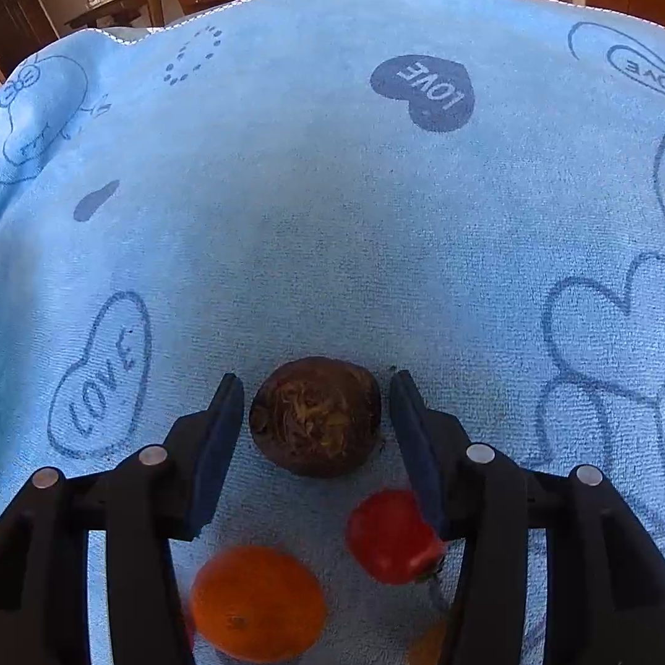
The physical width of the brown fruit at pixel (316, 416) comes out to 4.1 cm.
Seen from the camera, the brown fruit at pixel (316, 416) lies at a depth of 10.5 cm.
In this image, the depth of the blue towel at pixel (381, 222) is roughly 15.7 cm.
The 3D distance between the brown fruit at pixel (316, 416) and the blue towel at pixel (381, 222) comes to 8.6 cm.
